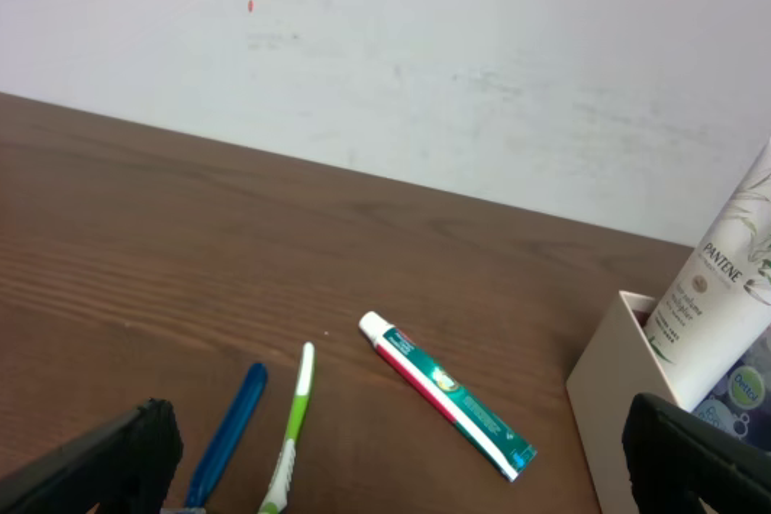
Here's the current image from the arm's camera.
Determine the lateral and vertical displacement of the end effector required to align it with the toothpaste tube at (500, 443) in the gripper frame.
2.7in to the right and 6.2in down to line up with the toothpaste tube at (500, 443).
For the next grasp on the white cap at (376, 326), shift left or shift right?
Confirmed: left.
Does the TCP fall short of the white cap at (376, 326) after 10in along its heading?
nope
What's the depth to the toothpaste tube at (500, 443)?
11.3in.
